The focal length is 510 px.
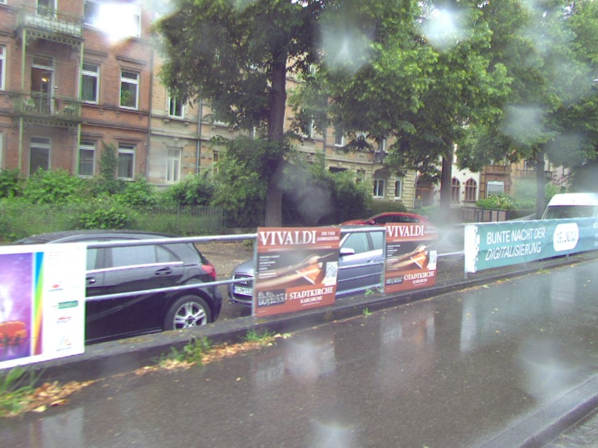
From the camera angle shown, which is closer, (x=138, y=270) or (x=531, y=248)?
(x=138, y=270)

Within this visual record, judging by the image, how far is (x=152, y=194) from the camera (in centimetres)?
2341

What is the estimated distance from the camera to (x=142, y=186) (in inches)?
1052

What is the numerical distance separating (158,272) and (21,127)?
66.2 feet

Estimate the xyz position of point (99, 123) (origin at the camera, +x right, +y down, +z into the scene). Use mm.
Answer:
(-9871, -4788, 24796)

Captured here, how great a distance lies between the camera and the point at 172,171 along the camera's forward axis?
28.1m

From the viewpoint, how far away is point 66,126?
78.2 feet

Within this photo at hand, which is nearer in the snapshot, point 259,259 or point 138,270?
point 259,259

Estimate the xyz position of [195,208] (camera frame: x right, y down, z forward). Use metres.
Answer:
(-4.64, -0.68, 22.69)

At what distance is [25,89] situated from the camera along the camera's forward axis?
22.5 meters

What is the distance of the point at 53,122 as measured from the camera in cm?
2271

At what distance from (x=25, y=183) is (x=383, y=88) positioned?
17.1 metres

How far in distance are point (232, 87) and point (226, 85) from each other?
353 millimetres

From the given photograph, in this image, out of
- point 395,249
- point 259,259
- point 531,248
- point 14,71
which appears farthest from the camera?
point 14,71

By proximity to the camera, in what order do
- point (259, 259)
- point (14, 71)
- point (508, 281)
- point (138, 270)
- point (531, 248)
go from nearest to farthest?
point (259, 259) → point (138, 270) → point (508, 281) → point (531, 248) → point (14, 71)

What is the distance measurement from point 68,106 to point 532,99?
20195mm

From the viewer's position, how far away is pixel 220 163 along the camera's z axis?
2360 centimetres

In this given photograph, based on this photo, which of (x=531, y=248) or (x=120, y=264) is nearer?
(x=120, y=264)

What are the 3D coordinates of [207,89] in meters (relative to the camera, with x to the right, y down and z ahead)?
(-2.97, -4.16, 16.17)

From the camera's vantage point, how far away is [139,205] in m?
19.3

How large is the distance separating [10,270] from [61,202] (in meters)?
19.3

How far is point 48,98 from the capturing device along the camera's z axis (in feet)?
78.2

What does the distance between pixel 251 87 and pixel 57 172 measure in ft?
35.6
